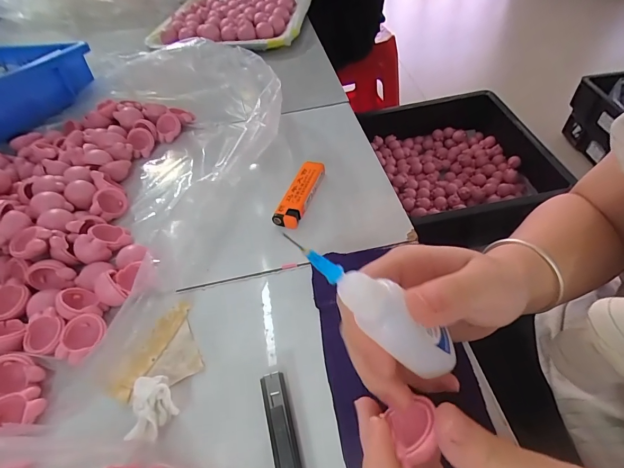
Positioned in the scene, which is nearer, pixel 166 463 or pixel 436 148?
pixel 166 463

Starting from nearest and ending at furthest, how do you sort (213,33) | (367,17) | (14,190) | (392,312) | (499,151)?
(392,312)
(14,190)
(213,33)
(499,151)
(367,17)

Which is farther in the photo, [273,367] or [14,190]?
[14,190]

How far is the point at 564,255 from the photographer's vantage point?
0.863 ft

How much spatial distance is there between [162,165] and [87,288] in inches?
6.61

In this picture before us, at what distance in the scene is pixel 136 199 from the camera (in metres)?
0.37

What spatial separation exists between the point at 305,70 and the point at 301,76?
0.01 m

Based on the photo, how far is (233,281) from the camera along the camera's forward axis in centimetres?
28.7

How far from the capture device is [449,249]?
0.19 metres

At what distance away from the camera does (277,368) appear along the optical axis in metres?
0.23

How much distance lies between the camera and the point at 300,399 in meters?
0.22

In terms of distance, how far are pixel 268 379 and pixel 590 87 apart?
1.69 metres

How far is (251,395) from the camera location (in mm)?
224

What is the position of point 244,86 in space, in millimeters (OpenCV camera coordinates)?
(-79, -173, 418)

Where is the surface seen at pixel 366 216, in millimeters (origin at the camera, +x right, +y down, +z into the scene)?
(49, -15, 321)

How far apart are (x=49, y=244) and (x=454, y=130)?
968 millimetres

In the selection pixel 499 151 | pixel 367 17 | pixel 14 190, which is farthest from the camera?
pixel 367 17

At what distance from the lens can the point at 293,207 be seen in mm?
321

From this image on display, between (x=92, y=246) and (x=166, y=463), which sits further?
(x=92, y=246)

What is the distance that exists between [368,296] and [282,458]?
0.12 metres

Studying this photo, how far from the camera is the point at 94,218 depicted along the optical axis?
320 mm

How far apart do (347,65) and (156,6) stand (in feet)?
1.81

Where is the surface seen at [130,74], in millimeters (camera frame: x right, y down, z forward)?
(-219, -193, 431)
